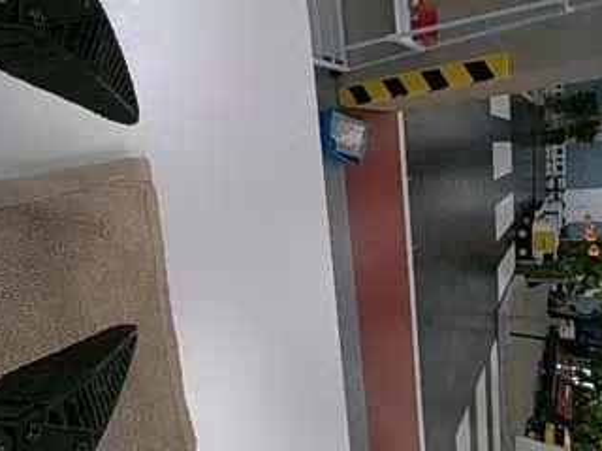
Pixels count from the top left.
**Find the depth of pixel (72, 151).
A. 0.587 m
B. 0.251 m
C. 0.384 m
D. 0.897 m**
B

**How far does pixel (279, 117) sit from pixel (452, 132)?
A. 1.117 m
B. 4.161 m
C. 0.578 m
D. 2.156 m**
B

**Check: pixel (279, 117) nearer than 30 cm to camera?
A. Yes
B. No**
B

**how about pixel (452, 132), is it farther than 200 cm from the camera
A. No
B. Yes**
B

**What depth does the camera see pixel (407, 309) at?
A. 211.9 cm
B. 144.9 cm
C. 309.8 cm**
C

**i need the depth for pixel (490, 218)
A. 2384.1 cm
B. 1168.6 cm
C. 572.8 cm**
C

